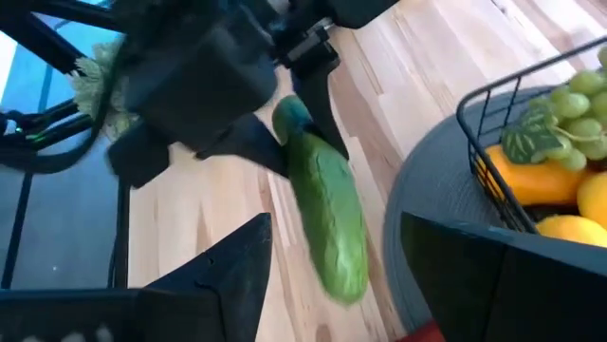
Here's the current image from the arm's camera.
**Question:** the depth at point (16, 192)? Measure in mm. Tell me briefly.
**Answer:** It's about 1826mm away.

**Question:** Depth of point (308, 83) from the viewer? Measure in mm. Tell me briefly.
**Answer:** I'd say 179mm.

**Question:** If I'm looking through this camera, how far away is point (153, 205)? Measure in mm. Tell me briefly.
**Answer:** Roughly 456mm.

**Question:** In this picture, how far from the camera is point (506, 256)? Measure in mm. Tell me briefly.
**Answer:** The depth is 61mm.

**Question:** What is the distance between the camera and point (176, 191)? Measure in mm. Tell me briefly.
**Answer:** I'd estimate 454mm.

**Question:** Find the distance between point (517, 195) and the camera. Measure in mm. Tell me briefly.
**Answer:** I'd say 292mm.

